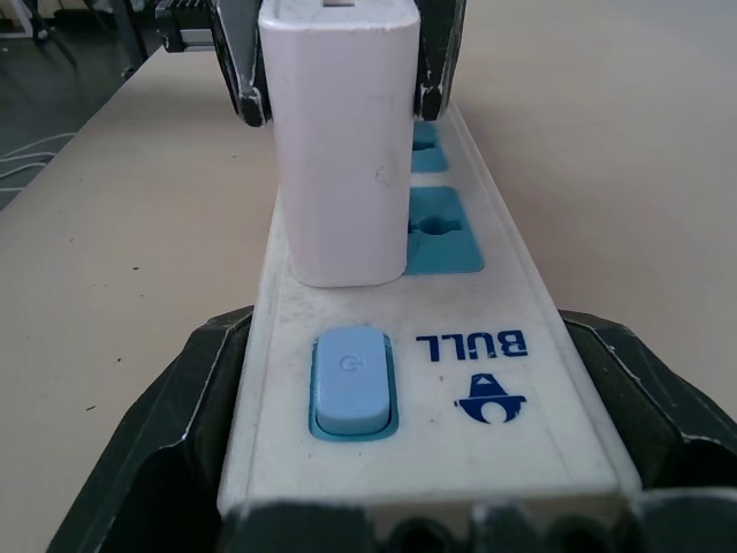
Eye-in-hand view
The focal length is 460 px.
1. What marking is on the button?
A power symbol
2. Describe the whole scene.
A white power strip with blue sockets and a blue button lies on a pale tabletop, held between dark gripper jaws. Another dark gripper holds a white charger block over the strip. Some pale cables are visible on the floor at the left.
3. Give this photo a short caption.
Robot grippers at a power strip
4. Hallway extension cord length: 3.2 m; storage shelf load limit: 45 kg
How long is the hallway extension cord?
The hallway extension cord is 3.2 m long.
5. What's the z-distance of the power strip seen at (402, 347) from the camera? [millimeters]
Approximately 75 mm.
